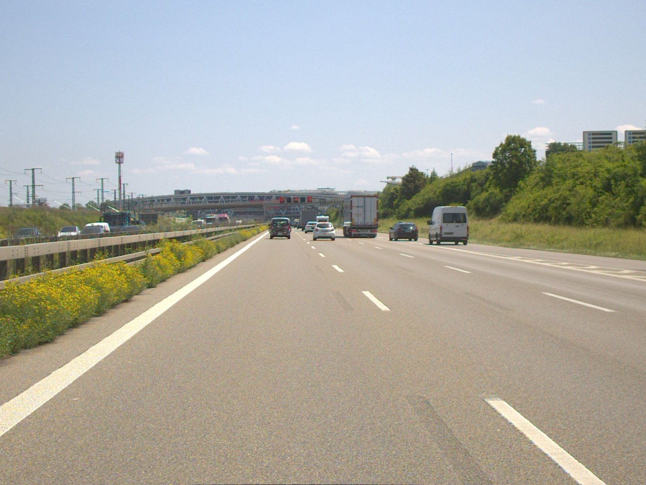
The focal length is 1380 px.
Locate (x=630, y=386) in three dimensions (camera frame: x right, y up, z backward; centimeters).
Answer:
(277, -129, -1256)

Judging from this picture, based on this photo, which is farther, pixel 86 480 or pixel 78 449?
pixel 78 449

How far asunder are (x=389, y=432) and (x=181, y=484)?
7.30 feet

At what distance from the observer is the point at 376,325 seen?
19.5m

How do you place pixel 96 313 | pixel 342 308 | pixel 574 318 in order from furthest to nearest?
pixel 342 308 > pixel 574 318 > pixel 96 313

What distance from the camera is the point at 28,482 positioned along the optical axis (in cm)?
786

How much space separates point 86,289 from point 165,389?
740 centimetres

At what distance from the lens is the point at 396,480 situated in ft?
26.5

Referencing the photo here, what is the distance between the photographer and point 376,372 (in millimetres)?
13554

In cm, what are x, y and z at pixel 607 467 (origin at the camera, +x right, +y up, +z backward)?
(172, -135, -843)

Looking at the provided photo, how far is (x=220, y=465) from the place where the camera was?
8345 millimetres

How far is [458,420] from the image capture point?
34.2 feet

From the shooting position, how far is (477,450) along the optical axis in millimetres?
9147

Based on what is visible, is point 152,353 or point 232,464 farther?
point 152,353

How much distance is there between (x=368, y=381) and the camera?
12709 millimetres

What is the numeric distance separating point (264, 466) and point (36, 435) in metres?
1.96

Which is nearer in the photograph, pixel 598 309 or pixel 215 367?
pixel 215 367

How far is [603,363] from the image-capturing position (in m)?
14.6

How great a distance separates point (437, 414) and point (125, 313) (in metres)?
11.2

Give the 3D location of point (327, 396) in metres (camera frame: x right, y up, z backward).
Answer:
(0.04, -1.29, -11.68)

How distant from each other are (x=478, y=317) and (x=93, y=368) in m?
8.72

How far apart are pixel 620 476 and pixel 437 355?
723cm

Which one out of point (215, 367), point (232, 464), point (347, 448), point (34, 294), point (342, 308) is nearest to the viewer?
point (232, 464)
